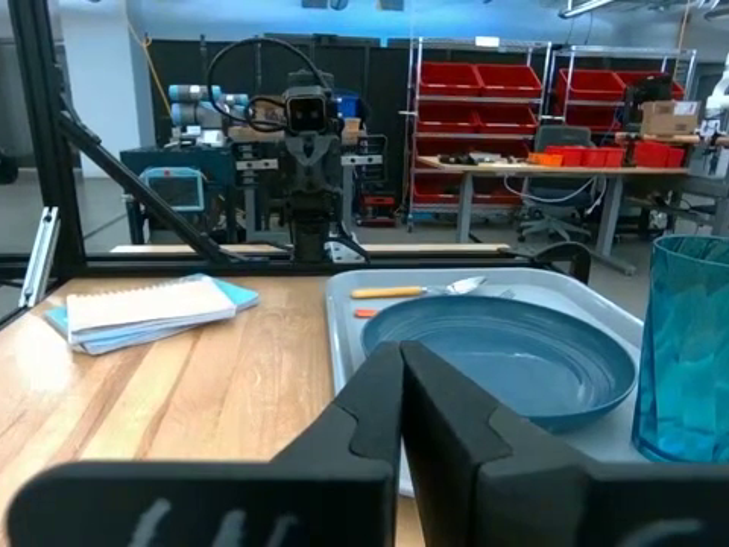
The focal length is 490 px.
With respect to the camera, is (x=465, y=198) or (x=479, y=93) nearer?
(x=465, y=198)

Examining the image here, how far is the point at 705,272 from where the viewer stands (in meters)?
0.307

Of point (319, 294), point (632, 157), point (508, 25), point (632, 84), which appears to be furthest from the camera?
point (508, 25)

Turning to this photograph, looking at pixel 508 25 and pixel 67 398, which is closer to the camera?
pixel 67 398

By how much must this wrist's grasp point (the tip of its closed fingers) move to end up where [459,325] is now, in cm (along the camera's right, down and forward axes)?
(9.7, 3.8, 43.7)

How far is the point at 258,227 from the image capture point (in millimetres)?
3009

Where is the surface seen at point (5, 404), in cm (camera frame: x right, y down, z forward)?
(-29.8, 10.9, 39.5)

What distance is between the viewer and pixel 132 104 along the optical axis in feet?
12.771

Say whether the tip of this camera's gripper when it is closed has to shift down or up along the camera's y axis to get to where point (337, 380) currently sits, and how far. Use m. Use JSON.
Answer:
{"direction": "down", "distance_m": 0.069}

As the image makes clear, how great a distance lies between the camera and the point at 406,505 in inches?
12.23

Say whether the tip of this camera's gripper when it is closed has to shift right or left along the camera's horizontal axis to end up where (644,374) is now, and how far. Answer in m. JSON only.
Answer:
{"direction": "right", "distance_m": 0.197}

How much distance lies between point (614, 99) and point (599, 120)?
0.188 meters

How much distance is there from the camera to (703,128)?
3.090 metres

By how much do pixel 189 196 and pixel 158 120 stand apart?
67.97 inches

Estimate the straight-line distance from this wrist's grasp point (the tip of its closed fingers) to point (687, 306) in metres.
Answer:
0.289

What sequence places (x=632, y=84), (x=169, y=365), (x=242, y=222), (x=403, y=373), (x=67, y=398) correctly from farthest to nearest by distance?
(x=632, y=84)
(x=242, y=222)
(x=169, y=365)
(x=67, y=398)
(x=403, y=373)

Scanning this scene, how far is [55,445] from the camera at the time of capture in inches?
13.72

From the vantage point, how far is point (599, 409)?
361 mm

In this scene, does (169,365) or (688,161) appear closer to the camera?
(169,365)

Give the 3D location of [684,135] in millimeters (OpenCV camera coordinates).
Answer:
(2141, -923, 3375)

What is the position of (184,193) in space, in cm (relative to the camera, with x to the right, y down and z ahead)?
(-88.3, -39.0, 238.9)

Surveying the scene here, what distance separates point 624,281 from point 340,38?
8.875 ft

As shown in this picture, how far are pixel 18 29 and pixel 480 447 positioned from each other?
0.748 metres

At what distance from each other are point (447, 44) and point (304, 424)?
4141 millimetres

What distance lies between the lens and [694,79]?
4726mm

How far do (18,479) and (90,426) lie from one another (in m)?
0.062

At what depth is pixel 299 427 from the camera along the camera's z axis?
1.253 ft
